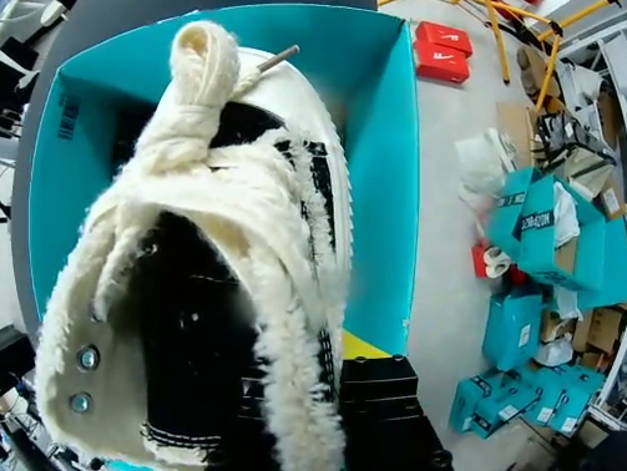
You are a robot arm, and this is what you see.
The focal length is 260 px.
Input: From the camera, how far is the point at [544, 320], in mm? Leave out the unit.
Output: 925
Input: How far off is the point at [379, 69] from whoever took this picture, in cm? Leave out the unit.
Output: 17.4
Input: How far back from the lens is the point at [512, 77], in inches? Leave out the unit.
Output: 41.0
